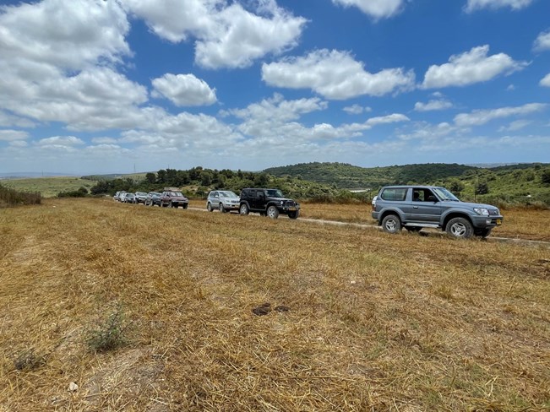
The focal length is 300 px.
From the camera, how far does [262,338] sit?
3100 mm

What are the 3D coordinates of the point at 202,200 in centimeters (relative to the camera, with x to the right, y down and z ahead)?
(-1126, -85, 4656)

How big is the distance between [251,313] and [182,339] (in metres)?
0.93

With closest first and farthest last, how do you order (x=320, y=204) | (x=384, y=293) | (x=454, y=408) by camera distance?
(x=454, y=408)
(x=384, y=293)
(x=320, y=204)

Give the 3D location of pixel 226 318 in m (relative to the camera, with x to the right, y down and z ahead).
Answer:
(-0.57, 1.34, 3.57)

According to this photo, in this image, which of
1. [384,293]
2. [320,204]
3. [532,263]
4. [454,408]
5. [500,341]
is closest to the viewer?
[454,408]

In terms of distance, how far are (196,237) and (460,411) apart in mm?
8124

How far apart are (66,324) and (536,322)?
17.9ft

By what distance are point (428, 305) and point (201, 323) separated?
2.96 metres

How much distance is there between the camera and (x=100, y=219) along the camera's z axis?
15.4 meters

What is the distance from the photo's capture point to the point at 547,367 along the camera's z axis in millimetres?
2625

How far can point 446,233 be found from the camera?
11.4 metres

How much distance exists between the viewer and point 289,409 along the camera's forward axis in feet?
6.98

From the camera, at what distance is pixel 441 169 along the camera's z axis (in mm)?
71312

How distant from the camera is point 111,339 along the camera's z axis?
296 cm

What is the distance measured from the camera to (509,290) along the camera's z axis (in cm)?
469

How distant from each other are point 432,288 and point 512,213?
1903 centimetres

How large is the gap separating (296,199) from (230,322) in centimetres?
3202

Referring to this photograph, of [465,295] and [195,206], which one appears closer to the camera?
[465,295]

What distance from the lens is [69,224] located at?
13008mm

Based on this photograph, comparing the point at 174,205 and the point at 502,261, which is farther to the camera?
the point at 174,205

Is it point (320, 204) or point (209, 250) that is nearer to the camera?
point (209, 250)

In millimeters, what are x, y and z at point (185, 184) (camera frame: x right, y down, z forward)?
(-22175, -5335, 74375)
